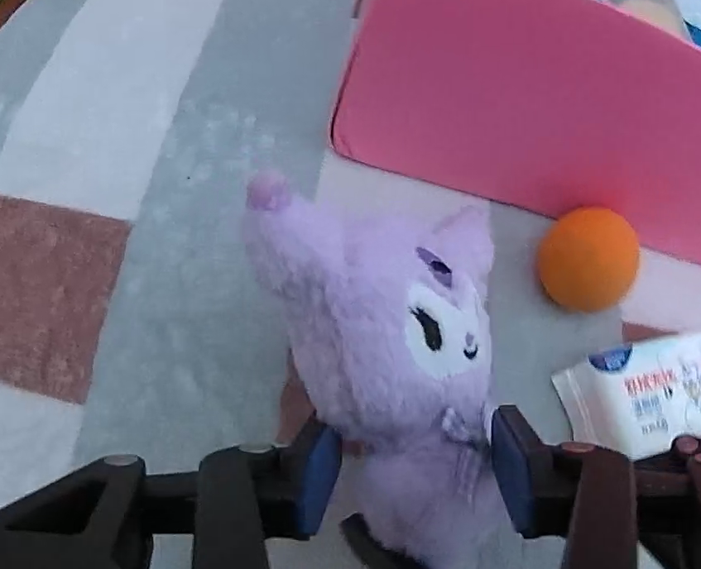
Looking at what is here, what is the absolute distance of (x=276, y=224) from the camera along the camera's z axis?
0.146 m

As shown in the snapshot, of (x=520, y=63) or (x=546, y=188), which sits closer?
(x=520, y=63)

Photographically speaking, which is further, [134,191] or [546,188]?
[546,188]

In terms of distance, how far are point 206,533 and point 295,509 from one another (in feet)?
0.077

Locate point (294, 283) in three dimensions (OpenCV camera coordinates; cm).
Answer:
(-1.3, 0.0, 14.6)

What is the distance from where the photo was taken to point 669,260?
0.272 meters

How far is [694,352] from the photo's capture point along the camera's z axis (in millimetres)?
225

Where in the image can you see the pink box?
[611, 115]

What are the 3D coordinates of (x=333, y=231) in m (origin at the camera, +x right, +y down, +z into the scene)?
(-0.004, -0.013, 0.151)

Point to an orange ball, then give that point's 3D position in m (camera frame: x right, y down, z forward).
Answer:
[588, 258], at (0.089, -0.010, 0.220)

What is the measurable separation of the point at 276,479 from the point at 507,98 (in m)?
0.156

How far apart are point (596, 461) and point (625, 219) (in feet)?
0.615

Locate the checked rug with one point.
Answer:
(73, 138)

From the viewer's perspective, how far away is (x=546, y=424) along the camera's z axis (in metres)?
0.221

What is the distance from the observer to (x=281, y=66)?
265 mm

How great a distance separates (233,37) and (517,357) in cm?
18.9

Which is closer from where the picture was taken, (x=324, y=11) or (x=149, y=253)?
(x=149, y=253)

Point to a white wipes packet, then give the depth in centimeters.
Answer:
(652, 398), 21.1 centimeters

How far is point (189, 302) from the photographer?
0.693 feet

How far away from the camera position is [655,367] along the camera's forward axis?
0.711 feet

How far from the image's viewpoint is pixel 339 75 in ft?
0.886
